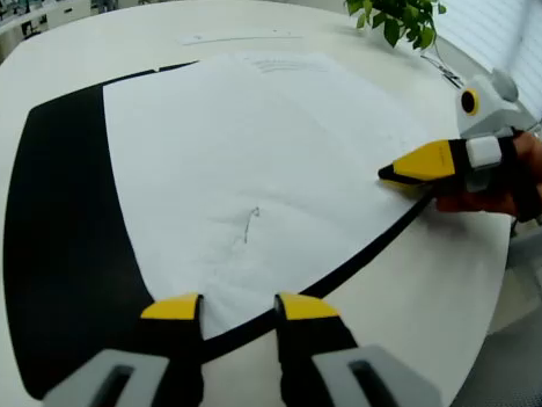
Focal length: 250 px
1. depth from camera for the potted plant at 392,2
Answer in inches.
I'd say 20.3 in.
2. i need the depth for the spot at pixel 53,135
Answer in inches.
6.5 in.
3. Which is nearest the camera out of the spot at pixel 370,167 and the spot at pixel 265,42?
Should be the spot at pixel 370,167.
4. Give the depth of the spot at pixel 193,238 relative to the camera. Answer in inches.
Close to 5.6 in.
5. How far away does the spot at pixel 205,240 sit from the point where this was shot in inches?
The camera is 5.6 in from the spot at pixel 205,240.
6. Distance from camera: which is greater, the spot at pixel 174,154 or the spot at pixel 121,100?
The spot at pixel 121,100, by depth.
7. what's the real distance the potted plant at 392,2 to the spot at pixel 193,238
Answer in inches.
It comes to 34.7 in.
